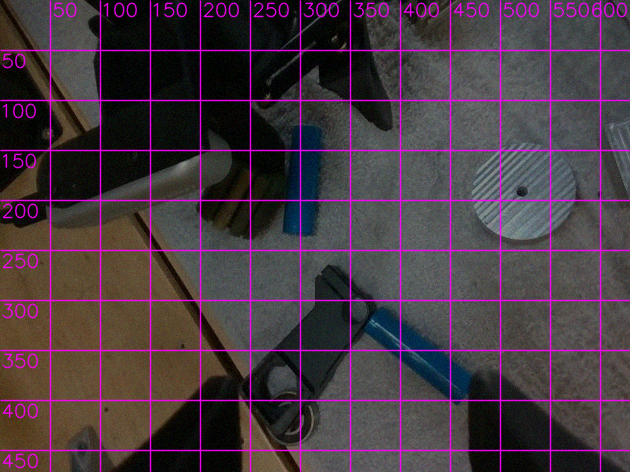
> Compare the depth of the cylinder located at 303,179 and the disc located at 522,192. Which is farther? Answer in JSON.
{"value": "cylinder"}
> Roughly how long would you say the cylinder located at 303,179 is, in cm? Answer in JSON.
{"value_cm": 6.4}
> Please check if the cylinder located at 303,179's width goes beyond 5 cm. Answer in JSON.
{"value": false}
